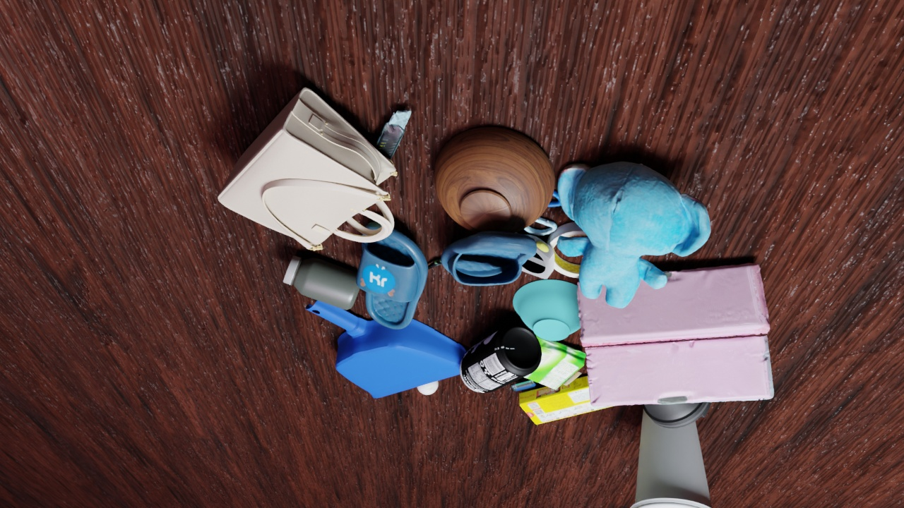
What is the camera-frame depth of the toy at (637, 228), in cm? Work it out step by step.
Opposite edges: (560, 239), (708, 238)
Actual span across the view ≈ 17.4 cm
Span in pixels = sqrt((708 - 560)^2 + (239 - 238)^2) = 148 px
Focal length ≈ 650 px
Depth = focal length * actual span / span in pixels = 650 * 17.4 / 148 = 76.4 cm
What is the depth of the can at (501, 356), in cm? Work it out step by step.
Opposite edges: (461, 378), (537, 339)
Actual span across the view ≈ 13.6 cm
Span in pixels = sqrt((537 - 461)^2 + (378 - 339)^2) = 85 px
Depth = focal length * actual span / span in pixels = 650 * 13.6 / 85 = 104.0 cm
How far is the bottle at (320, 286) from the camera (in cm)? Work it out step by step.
Opposite edges: (286, 269), (358, 293)
Actual span across the view ≈ 11.3 cm
Span in pixels = sqrt((358 - 286)^2 + (293 - 269)^2) = 76 px
Depth = focal length * actual span / span in pixels = 650 * 11.3 / 76 = 96.6 cm
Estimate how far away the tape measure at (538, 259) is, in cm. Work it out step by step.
Opposite edges: (538, 237), (538, 278)
Actual span across the view ≈ 5.5 cm
Span in pixels = 278 - 237 = 41 px
Depth = focal length * actual span / span in pixels = 650 * 5.5 / 41 = 87.2 cm
